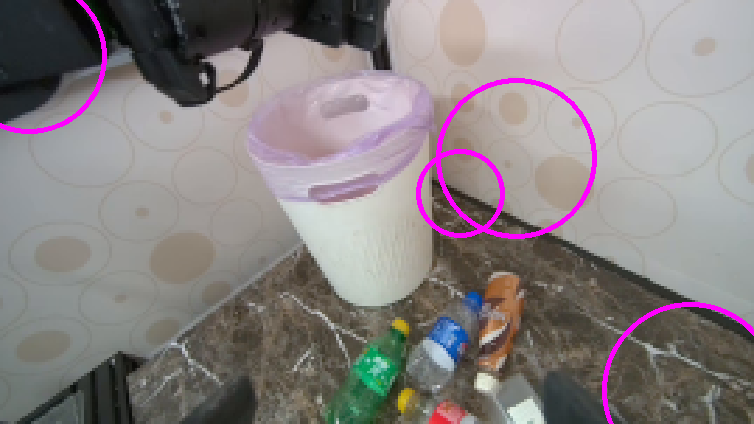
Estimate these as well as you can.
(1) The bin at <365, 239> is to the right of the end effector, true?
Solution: no
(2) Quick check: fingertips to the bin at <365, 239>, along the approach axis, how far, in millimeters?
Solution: 300 mm
